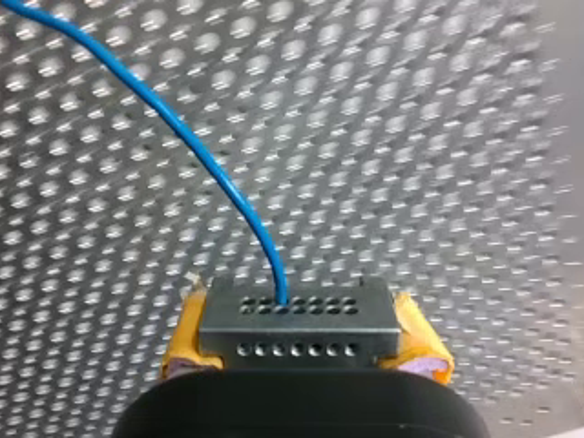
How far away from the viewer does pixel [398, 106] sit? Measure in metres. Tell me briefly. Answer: The camera is separated from pixel [398, 106] by 0.307 m.
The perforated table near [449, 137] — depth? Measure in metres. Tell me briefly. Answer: From the viewpoint of this photo, the perforated table near [449, 137] is 0.317 m away.
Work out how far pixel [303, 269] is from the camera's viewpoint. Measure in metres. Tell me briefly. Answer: Relative to the camera, pixel [303, 269] sits at a depth of 0.362 m.
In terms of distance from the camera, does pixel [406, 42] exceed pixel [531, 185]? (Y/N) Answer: N.
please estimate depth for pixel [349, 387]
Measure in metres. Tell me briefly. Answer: The distance from the camera to pixel [349, 387] is 0.084 m.
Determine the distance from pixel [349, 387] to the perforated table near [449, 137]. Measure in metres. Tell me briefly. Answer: As the crow flies, pixel [349, 387] to the perforated table near [449, 137] is 0.258 m.
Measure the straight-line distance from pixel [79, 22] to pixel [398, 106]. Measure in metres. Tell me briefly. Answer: The real-world distance between pixel [79, 22] and pixel [398, 106] is approximately 0.172 m.
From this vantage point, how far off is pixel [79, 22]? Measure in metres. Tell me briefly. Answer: Pixel [79, 22] sits 0.280 m from the camera.
